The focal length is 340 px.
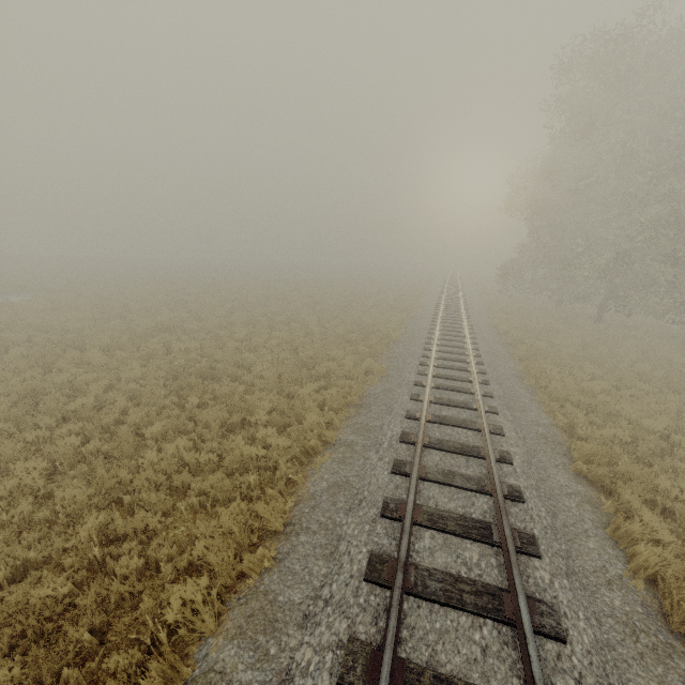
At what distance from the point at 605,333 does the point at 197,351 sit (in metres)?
24.1

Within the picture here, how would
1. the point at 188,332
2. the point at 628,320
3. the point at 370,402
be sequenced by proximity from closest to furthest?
1. the point at 370,402
2. the point at 188,332
3. the point at 628,320

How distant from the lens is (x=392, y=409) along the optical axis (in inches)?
391

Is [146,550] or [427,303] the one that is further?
[427,303]

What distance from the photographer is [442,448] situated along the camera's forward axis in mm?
7859

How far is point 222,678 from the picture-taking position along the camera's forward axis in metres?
3.76

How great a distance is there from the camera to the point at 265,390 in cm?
1154

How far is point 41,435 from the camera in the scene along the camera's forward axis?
8.30 metres

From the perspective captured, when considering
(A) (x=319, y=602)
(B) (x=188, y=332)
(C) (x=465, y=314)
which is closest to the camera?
(A) (x=319, y=602)

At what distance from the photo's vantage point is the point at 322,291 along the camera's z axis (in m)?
32.8

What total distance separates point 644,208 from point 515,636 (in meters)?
22.8

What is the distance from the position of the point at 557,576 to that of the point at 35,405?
13.4 meters

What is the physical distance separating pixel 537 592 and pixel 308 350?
1183 centimetres

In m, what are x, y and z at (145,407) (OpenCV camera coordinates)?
(-5.57, 1.83, 9.66)

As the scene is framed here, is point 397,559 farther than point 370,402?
No

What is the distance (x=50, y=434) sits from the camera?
896cm

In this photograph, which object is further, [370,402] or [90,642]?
[370,402]

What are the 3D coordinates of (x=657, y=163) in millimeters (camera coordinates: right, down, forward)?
(16968, -9651, 18438)

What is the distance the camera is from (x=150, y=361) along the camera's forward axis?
1348 cm

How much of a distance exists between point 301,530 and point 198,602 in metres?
1.79

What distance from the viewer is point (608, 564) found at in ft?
17.6
